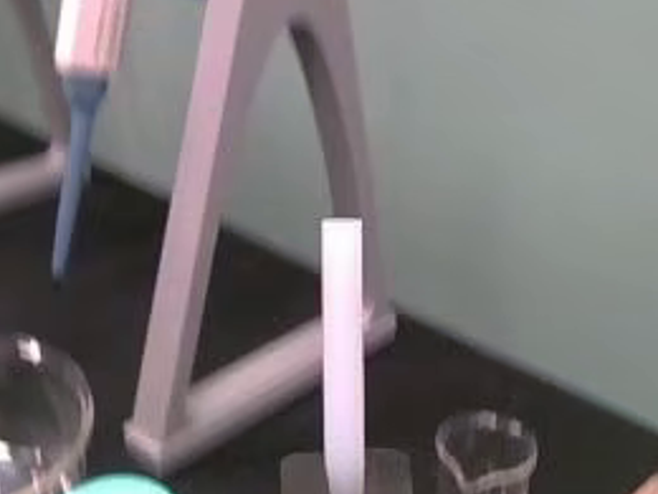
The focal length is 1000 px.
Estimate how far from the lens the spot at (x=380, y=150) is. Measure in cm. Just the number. 91.2
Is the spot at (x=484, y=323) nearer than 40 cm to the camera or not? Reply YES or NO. NO
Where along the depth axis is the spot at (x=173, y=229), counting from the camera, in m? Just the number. 0.423
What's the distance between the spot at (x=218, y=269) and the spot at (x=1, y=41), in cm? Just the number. 89.0
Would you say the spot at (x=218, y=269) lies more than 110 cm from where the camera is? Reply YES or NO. NO
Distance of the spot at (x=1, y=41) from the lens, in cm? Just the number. 135.0
